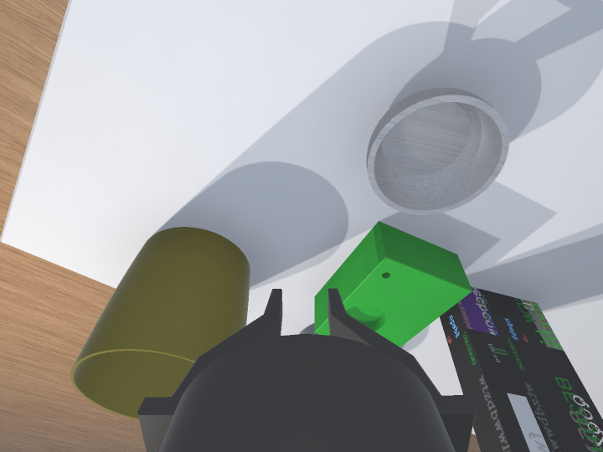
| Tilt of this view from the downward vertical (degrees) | 41 |
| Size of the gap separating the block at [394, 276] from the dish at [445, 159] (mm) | 33 |
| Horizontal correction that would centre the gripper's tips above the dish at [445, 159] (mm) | 75 |
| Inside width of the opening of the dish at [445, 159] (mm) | 66 |
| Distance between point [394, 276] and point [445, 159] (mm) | 83 |
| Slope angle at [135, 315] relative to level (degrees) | 89 |
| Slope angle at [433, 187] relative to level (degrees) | 67 |
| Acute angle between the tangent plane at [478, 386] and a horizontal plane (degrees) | 90 |
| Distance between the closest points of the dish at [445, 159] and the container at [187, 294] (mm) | 117 |
